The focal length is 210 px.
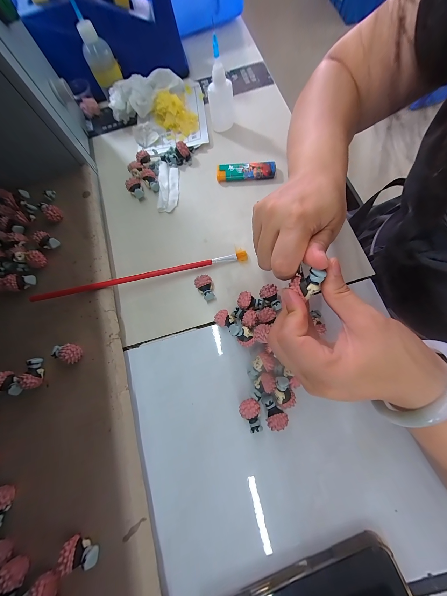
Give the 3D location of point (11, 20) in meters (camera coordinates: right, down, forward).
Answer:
(-0.209, -0.273, 0.202)

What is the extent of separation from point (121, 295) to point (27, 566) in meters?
0.246

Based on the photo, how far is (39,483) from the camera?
0.629 ft

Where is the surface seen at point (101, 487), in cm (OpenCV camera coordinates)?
(-11.0, 17.2, 18.6)

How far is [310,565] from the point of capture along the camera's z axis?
16.9 cm

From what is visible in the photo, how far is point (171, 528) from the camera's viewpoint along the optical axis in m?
0.188

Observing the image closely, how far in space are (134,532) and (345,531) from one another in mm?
183

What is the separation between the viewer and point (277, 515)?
18.7 cm

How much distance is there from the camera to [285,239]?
144 millimetres

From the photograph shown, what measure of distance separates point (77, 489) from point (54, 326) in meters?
0.162

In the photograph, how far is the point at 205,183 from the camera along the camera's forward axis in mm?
288

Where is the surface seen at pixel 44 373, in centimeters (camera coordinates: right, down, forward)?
(-19.0, 8.0, 21.8)

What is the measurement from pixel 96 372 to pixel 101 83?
40.3 centimetres

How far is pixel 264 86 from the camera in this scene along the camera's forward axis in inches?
12.76

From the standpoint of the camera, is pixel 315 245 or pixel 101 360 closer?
pixel 315 245

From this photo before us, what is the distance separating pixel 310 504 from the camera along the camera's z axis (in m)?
0.187

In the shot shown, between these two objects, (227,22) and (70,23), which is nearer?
(70,23)

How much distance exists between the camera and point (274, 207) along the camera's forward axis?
0.508ft

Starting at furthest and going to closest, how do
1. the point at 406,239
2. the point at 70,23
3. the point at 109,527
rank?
the point at 70,23, the point at 406,239, the point at 109,527

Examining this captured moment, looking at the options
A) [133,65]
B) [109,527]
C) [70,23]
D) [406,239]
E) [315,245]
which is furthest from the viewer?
[133,65]

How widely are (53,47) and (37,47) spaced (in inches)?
2.39

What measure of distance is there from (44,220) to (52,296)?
111mm

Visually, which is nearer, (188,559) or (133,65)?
(188,559)
